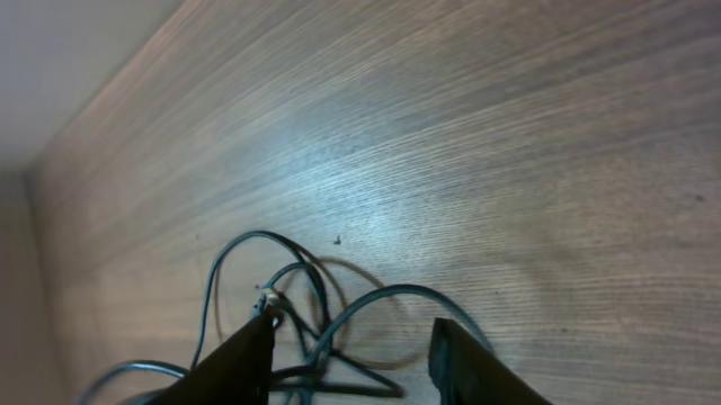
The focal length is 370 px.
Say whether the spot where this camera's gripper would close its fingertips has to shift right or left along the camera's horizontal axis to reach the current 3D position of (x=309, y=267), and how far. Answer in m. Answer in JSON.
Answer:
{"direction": "left", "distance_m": 0.043}

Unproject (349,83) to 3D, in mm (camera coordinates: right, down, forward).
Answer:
(-5, -93, 288)

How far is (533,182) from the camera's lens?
0.219m

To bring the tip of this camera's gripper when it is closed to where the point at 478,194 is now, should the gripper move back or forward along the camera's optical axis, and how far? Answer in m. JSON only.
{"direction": "forward", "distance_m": 0.144}

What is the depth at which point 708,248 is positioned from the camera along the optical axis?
0.177 m

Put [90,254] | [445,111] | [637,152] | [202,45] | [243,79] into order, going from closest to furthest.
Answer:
[637,152] → [445,111] → [243,79] → [202,45] → [90,254]

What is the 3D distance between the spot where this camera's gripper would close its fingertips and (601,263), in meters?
0.175

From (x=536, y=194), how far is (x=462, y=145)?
0.055 meters

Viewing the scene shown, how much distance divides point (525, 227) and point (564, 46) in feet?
0.349

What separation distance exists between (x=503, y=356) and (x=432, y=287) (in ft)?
0.206

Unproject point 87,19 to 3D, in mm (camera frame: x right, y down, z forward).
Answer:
(-301, -203, 404)

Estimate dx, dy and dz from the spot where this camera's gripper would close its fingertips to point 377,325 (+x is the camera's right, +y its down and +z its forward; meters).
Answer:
(0.017, 0.065, 0.199)

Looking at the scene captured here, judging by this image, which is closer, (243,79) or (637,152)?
(637,152)

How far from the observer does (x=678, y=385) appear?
0.619 feet

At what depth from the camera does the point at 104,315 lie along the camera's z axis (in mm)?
619

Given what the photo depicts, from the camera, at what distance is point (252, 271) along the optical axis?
0.378 m

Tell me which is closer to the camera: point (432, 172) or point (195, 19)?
point (432, 172)

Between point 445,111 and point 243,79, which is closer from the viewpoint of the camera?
point 445,111

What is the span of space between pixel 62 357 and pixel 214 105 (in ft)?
2.445

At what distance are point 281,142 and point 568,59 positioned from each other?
0.233m

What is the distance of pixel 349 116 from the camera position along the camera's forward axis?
0.956ft

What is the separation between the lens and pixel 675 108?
17.9 cm

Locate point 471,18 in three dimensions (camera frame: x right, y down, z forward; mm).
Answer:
(73, -116, 231)

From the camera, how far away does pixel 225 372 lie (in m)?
0.063

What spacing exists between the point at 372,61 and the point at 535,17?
0.370 ft

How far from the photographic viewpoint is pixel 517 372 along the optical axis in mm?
234

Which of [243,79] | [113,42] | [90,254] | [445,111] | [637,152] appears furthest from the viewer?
[90,254]
